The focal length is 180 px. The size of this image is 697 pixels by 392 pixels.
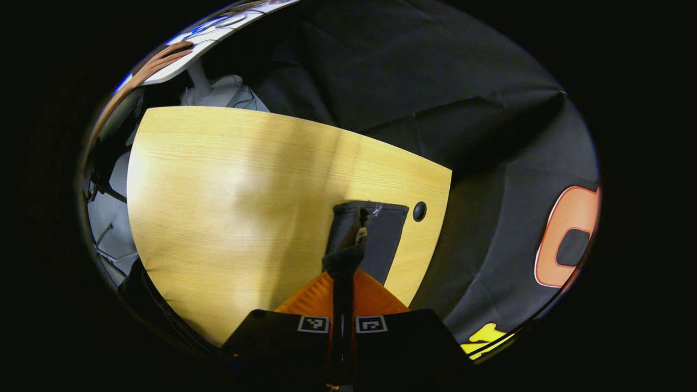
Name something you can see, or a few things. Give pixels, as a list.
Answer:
- cuff (344, 256)

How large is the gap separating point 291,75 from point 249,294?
102.7cm

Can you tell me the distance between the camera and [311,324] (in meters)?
0.060

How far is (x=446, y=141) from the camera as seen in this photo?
543 millimetres

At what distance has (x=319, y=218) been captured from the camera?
0.301 metres

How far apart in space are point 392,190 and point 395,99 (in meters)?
0.439

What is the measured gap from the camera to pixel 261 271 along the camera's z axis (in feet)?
0.855

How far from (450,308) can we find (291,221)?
612mm

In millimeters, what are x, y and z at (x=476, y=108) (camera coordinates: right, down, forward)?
(403, -317, 357)

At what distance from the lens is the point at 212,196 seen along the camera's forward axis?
20.7 centimetres

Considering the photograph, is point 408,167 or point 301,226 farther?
point 408,167

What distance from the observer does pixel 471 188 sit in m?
0.444

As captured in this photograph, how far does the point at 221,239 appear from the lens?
22.1 cm

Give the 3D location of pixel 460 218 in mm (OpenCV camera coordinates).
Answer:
(361, 72, 464)

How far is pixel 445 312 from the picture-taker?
42.0cm

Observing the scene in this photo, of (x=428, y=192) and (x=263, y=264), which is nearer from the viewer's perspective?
(x=263, y=264)

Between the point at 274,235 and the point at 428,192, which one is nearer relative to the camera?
the point at 274,235

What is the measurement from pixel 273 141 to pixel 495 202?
0.561 metres
